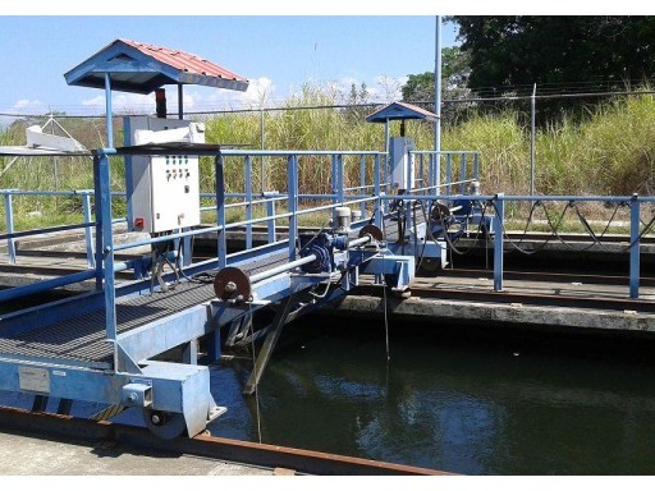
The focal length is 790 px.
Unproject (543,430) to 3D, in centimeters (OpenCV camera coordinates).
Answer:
(193, 165, 702)

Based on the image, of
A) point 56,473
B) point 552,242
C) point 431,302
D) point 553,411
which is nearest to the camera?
point 56,473

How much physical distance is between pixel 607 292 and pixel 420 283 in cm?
245

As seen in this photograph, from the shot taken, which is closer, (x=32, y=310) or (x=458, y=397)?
(x=32, y=310)

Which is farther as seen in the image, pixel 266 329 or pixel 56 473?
pixel 266 329

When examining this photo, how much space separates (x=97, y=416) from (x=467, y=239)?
872 cm

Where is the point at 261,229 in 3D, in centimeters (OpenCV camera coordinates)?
(-123, -30, 1469)

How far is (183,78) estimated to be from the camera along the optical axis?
18.2 ft

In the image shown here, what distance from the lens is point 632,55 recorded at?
24.9 meters

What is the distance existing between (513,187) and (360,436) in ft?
35.9

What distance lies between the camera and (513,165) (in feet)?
55.5

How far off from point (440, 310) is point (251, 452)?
477 centimetres

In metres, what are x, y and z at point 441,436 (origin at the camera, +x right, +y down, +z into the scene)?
(1.00, 1.67, 6.87)

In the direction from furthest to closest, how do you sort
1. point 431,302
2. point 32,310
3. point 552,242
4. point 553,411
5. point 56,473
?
point 552,242, point 431,302, point 553,411, point 32,310, point 56,473

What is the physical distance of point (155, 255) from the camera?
21.9ft

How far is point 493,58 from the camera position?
27.5m

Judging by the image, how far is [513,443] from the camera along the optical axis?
264 inches

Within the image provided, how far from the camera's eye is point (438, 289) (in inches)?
367

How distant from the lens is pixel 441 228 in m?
11.7

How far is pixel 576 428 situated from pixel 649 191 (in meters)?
9.92

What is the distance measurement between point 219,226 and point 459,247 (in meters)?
7.53

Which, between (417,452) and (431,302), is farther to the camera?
(431,302)

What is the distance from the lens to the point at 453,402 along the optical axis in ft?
25.6
